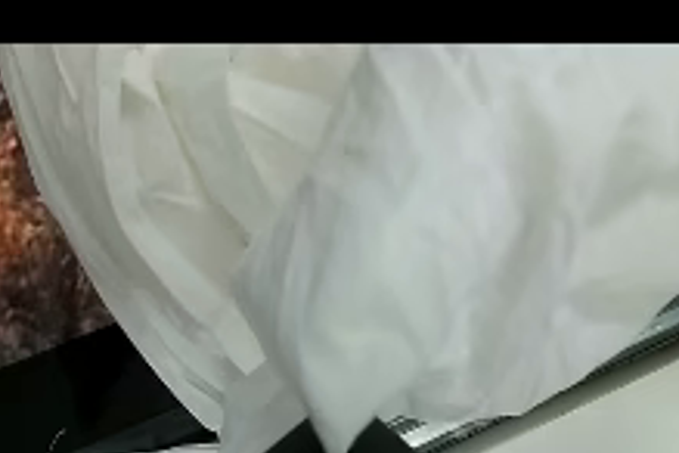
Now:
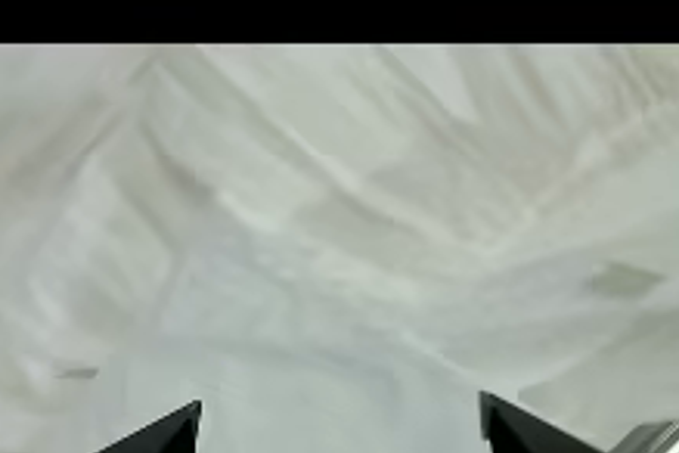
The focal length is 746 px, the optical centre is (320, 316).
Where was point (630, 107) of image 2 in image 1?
out of view
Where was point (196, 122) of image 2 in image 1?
out of view
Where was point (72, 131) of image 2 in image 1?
out of view
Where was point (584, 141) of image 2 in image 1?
out of view
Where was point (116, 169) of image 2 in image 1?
out of view
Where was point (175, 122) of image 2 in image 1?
out of view
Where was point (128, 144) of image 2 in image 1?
out of view
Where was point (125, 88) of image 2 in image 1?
out of view
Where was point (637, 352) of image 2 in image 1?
out of view
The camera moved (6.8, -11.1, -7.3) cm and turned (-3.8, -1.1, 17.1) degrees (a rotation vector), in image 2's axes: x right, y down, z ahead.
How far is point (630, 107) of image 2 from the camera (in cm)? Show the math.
Same point in image 1: out of view, so can't triangulate
Depth by eye ≈ 38.2 cm
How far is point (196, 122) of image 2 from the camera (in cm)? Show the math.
Same point in image 1: out of view, so can't triangulate
Depth by eye ≈ 32.6 cm
